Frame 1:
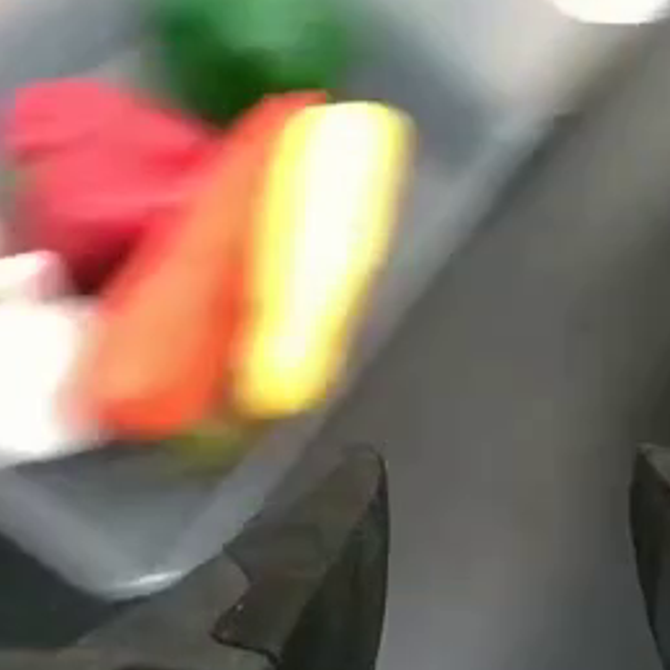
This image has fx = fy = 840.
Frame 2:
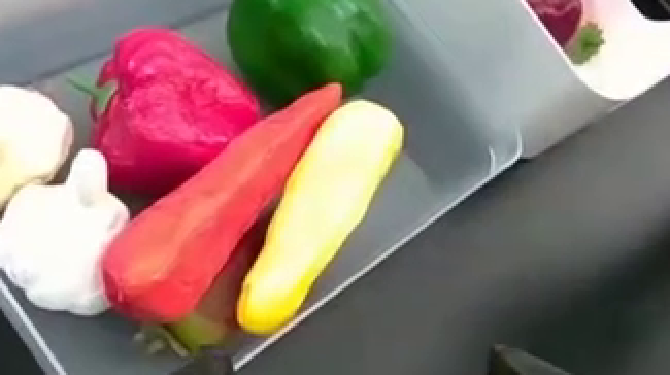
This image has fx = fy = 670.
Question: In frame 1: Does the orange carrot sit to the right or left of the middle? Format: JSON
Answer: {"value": "left"}

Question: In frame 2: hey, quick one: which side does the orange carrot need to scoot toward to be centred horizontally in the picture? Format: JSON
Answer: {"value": "right"}

